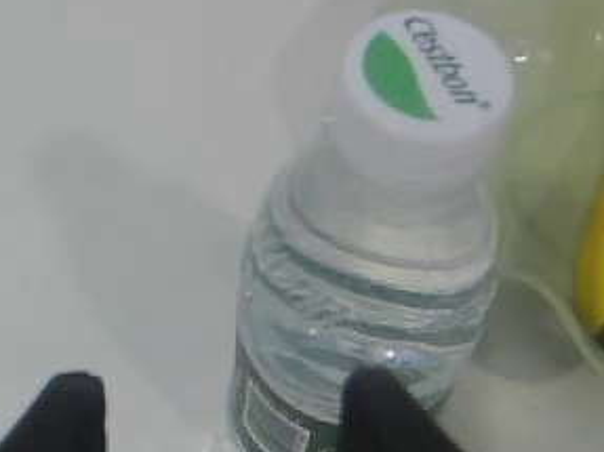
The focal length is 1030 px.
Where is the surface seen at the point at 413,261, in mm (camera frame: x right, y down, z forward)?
(23, 7, 219)

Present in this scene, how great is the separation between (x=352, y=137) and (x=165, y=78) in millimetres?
235

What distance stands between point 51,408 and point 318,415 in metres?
0.153

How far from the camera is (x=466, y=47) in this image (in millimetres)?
192

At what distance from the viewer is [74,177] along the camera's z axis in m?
0.383

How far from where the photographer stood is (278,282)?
0.770ft

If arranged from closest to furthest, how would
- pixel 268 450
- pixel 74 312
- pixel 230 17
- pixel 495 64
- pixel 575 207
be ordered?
pixel 495 64 → pixel 268 450 → pixel 74 312 → pixel 575 207 → pixel 230 17

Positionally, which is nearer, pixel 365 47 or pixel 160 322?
pixel 365 47

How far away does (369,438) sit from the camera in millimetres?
104

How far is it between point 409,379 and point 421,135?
0.255 feet

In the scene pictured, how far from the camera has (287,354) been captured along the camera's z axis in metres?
0.244

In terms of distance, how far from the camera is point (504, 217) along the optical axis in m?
0.392

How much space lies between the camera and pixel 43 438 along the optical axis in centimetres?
9.8

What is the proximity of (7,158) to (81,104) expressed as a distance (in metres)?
0.038

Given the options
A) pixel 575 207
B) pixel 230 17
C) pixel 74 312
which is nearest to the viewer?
pixel 74 312

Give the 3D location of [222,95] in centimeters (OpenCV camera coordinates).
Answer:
(-3.2, -5.2, 41.2)

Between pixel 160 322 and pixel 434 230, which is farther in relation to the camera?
pixel 160 322

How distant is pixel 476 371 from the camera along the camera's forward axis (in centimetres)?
35.6

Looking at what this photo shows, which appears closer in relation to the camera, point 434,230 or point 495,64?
point 495,64

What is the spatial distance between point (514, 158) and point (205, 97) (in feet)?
0.402

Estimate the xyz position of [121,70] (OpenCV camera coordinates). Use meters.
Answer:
(-0.074, -0.063, 0.414)

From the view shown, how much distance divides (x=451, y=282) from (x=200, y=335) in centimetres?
14.7

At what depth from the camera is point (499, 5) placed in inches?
16.41
